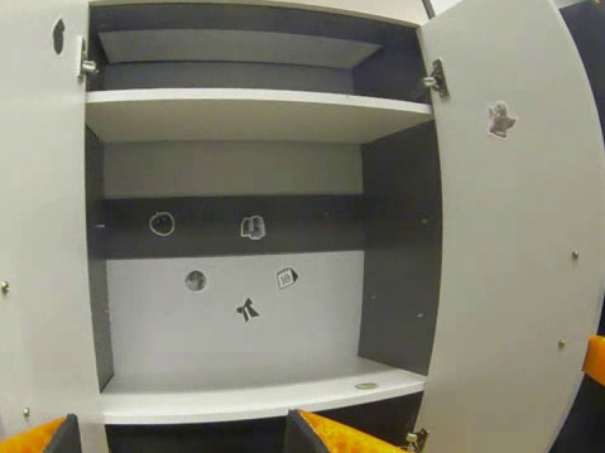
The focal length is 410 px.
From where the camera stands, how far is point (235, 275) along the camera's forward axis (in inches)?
28.24

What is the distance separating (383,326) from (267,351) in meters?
0.228

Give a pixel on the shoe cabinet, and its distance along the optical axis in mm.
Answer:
(257,165), 723 mm

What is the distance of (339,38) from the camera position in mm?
563

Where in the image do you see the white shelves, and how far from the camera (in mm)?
(257, 115), 522 mm

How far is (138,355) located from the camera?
65.6 centimetres

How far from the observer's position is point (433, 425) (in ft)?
1.660

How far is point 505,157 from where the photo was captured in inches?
16.07

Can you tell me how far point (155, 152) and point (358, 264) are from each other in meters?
0.453

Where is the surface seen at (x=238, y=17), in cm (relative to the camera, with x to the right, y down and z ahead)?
(-6.7, -32.3, 47.7)

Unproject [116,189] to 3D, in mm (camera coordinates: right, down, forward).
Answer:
(-315, -75, 638)

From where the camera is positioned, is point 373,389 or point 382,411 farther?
point 382,411

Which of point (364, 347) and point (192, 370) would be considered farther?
point (364, 347)

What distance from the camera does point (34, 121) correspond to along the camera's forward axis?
23.7 cm

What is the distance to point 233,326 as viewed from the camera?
71.8 cm

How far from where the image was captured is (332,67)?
2.444ft

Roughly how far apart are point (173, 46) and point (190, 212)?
1.080ft

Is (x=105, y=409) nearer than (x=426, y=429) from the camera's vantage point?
Yes

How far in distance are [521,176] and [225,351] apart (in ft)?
1.957
